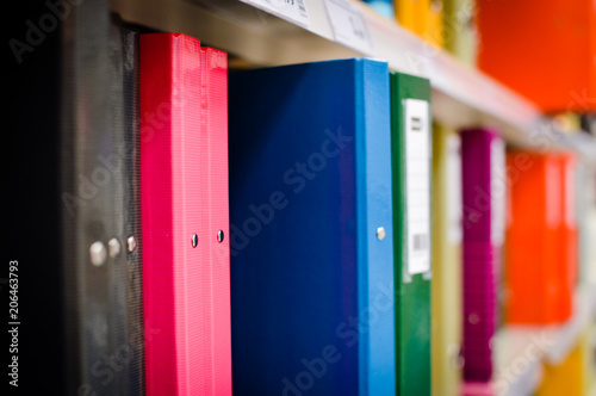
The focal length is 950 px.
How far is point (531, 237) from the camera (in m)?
1.565
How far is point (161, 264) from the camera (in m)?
0.765
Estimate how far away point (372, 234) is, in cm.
82.5
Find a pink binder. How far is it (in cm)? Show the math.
Pixel: (480, 246)
Edge pixels: (478, 382), (483, 131)
Size in the image = sqrt((483 - 478)^2 + (382 - 131)^2) = 251 px
Real size ≈ 32.2 cm
Distance from the camera = focal length * real size / size in the image = 950 * 32.2 / 251 = 121.9 cm
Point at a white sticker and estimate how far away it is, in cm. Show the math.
Pixel: (417, 184)
Edge pixels: (416, 99), (418, 272)
Size in the image = sqrt((418 - 416)^2 + (272 - 99)^2) = 173 px
Real size ≈ 16.5 cm
Distance from the camera = focal length * real size / size in the image = 950 * 16.5 / 173 = 90.6 cm
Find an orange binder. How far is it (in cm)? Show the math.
Pixel: (540, 239)
Edge pixels: (539, 323), (541, 154)
Size in the image = sqrt((541 - 539)^2 + (323 - 154)^2) = 169 px
Real size ≈ 28.0 cm
Distance from the camera = focal length * real size / size in the image = 950 * 28.0 / 169 = 157.4 cm
